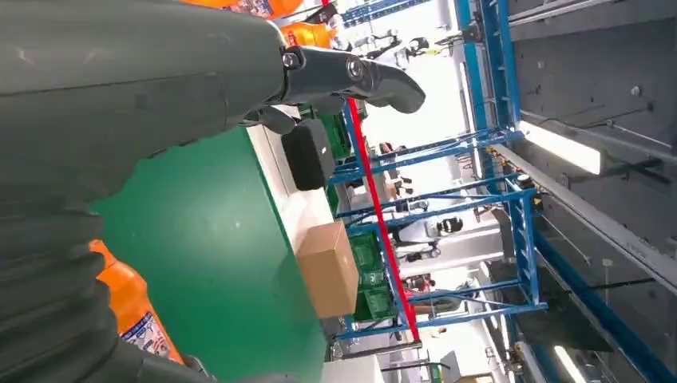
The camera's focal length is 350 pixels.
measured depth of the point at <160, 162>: 50.5 cm.
